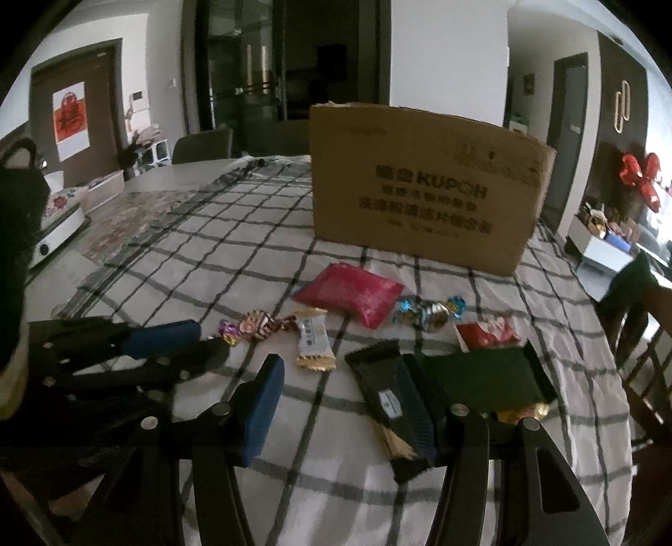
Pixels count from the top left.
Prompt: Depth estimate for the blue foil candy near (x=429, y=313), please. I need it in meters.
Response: 0.184 m.

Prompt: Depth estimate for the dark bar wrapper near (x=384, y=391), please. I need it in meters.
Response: 0.145 m.

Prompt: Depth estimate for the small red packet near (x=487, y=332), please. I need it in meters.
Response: 0.166 m.

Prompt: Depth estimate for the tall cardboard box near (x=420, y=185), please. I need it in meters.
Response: 0.213 m.

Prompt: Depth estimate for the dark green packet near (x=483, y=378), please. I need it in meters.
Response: 0.136 m.

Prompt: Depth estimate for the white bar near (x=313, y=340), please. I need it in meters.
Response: 0.175 m.

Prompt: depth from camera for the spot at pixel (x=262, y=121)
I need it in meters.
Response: 1.441 m.

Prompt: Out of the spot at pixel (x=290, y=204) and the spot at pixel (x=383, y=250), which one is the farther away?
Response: The spot at pixel (x=290, y=204).

